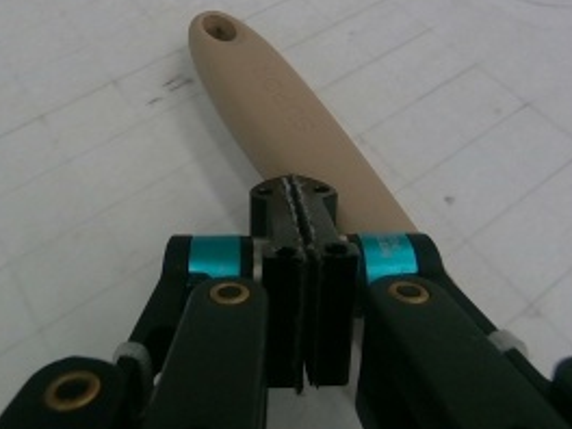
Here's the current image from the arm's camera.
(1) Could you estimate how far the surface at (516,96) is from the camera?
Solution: 143 millimeters
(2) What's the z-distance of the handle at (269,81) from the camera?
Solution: 106 millimeters
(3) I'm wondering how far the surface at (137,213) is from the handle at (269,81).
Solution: 46 millimeters
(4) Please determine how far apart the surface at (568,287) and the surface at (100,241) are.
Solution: 111 millimeters
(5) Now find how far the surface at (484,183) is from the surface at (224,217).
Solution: 68 millimeters
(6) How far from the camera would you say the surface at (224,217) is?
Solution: 117 millimeters
